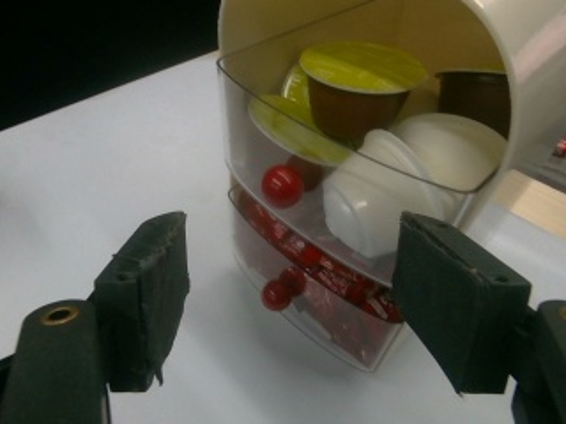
From the viewpoint of this photo, the surface at (535, 320) is 6.9 centimeters away.
The distance from the camera to the small red knob at (282, 186) is 14.8 centimeters.
The surface at (446, 163) is at a depth of 15.6 centimeters.
The surface at (397, 218) sits 14.9 centimeters from the camera.
The real-world distance between the surface at (397, 218) and the surface at (50, 96) is approximately 48.0 centimeters.
From the surface at (246, 68) to the small red knob at (282, 186) it is 7.1 centimeters.
The vector from the surface at (446, 163) to the surface at (497, 290) has a length of 9.5 centimeters.
